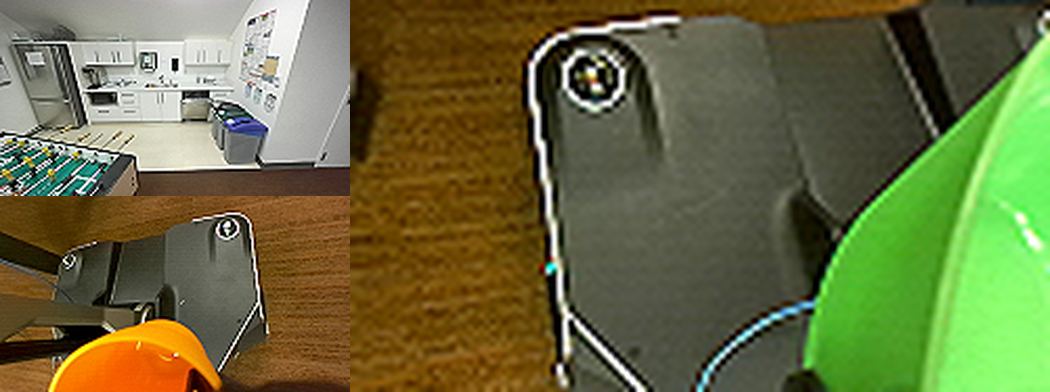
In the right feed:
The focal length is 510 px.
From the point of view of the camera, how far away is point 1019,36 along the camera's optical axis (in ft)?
1.844

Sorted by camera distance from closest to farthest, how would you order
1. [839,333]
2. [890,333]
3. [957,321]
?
[890,333] → [839,333] → [957,321]

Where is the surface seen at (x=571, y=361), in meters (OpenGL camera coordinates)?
(-0.101, -0.130, -0.415)

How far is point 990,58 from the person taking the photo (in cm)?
54.7

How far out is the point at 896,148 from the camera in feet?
1.749

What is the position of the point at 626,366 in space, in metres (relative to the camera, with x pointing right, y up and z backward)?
(-0.055, -0.132, -0.404)

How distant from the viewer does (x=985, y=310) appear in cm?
16.4

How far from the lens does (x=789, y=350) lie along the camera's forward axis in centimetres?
42.8

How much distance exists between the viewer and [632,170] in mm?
449

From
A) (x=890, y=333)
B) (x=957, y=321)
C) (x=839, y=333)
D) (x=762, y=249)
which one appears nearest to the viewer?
(x=890, y=333)

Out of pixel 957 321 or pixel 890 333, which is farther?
pixel 957 321

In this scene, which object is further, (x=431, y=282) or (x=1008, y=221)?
(x=431, y=282)

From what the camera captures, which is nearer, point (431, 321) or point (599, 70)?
point (599, 70)

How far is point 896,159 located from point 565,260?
1.137 feet

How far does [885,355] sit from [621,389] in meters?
0.335

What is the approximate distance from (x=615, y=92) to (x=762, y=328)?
0.242 metres

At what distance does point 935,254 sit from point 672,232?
343 millimetres

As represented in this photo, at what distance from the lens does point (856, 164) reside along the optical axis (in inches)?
20.42

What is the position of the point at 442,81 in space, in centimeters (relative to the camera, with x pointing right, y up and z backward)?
(-28.3, 12.8, -57.7)

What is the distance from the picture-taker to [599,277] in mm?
421

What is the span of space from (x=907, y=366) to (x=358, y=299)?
0.746m

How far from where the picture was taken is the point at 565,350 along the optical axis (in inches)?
16.29

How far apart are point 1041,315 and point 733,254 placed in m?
0.289
